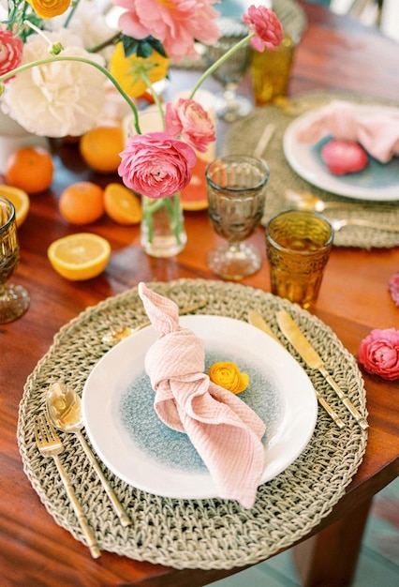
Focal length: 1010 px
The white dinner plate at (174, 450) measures 252 millimetres across.
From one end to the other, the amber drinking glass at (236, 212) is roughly 161 millimetres.
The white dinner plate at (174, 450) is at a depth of 1074 millimetres.
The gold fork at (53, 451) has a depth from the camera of 1087 millimetres.
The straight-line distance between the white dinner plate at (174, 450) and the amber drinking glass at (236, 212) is 344 millimetres.
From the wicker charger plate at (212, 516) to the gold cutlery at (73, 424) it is 190 millimetres.
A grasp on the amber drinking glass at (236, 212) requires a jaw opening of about 71 millimetres.
